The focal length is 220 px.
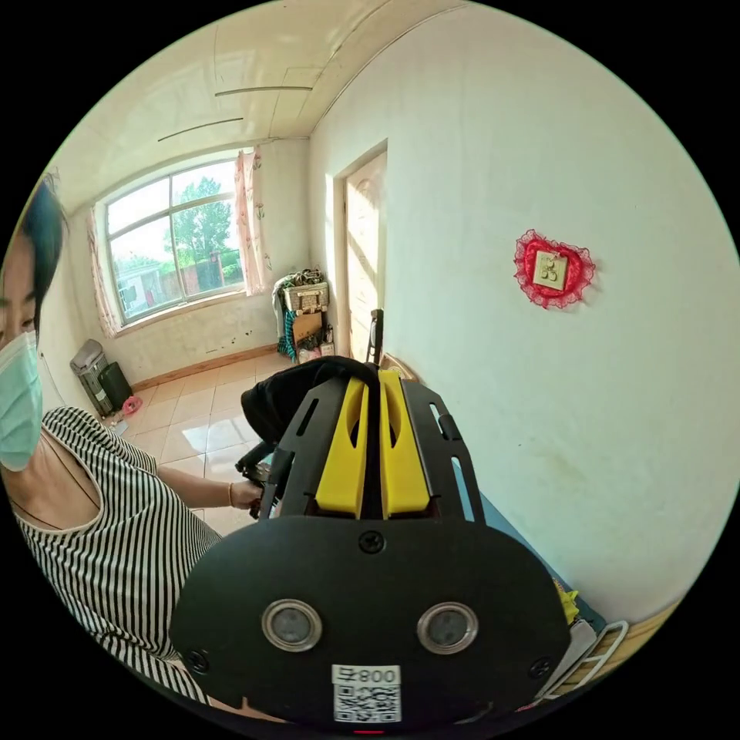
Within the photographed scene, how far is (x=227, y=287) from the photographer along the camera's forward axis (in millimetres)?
3135

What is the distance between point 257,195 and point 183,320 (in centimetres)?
251.0

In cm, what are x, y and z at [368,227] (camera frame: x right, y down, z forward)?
(-3.7, -143.0, 178.8)

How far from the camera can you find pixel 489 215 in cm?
73.9

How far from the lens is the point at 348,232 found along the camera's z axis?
221.0 cm

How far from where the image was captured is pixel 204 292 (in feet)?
9.838

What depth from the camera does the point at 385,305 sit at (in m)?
1.793

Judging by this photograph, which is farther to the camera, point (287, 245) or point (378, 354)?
point (287, 245)

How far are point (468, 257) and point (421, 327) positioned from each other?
59.2 centimetres

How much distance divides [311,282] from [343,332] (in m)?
0.891

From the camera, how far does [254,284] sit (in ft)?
10.523

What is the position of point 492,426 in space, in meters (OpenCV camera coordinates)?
(0.667, 0.280, 1.081)

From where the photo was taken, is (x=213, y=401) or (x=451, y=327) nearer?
(x=451, y=327)

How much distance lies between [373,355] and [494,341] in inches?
50.33

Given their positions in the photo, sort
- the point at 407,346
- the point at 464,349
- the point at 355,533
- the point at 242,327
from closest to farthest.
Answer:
the point at 355,533
the point at 464,349
the point at 407,346
the point at 242,327

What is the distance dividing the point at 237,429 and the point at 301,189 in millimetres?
3826

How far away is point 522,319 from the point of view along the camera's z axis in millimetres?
796

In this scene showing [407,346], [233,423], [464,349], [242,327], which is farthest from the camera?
[242,327]

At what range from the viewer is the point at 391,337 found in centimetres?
182.4

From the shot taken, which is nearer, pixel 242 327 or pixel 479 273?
pixel 479 273

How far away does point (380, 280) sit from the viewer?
186.5cm

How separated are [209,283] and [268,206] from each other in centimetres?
166.1

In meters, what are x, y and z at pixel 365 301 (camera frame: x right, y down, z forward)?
(-0.075, -0.811, 2.244)
